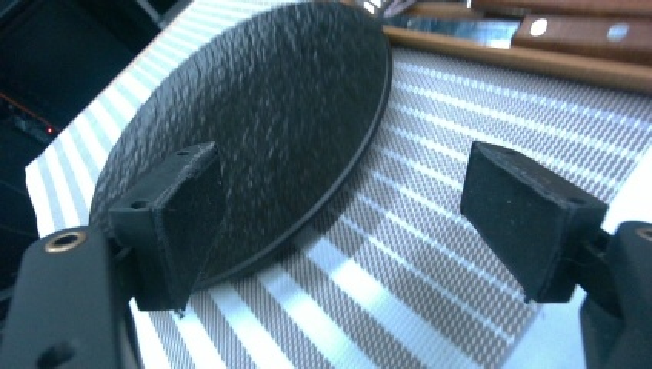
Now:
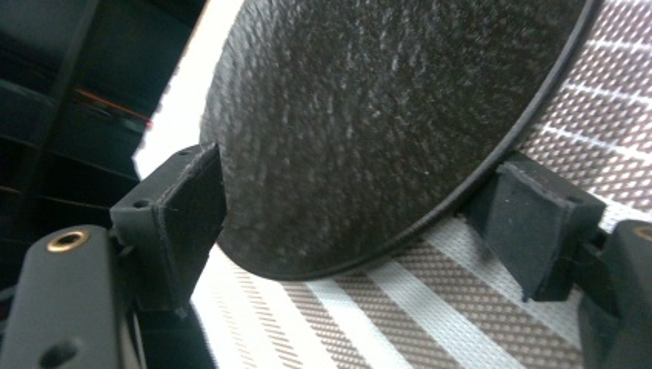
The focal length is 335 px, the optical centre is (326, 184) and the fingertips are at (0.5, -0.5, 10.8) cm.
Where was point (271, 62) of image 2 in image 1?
[187, 121]
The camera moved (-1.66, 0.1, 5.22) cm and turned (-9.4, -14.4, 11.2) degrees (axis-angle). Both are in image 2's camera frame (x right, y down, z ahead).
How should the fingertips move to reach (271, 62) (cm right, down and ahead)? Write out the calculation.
Match in image 1: (187, 121)
Lens distortion: small
With the camera's turn undone = (187, 121) rotated by (9.4, 14.4, -11.2) degrees = (260, 89)
Parallax in y = 89 - 62 = 27 px
Pixels from centre = 89 - 184 = -95 px
Depth = (focal length * move down - pixels from centre * move ahead) / parallax = (335 * 0.1 - (-95) * 5.22) / 27 = (33.5 - (-495.9)) / 27 = 529.4 / 27 = 19.6 cm
Right of the camera = (x - centre x) * depth / focal length = (271 - 326) * 19.6 / 335 = -3.2 cm
Down from the camera = (y - centre y) * depth / focal length = (62 - 184) * 19.6 / 335 = -7.1 cm
From the fingertips = (right, down, depth) - fingertips = (-3.2, -7.1, 19.6) - (0.5, -0.5, 10.8) = (-3.7, -6.6, 8.8) cm
Between the fingers? no
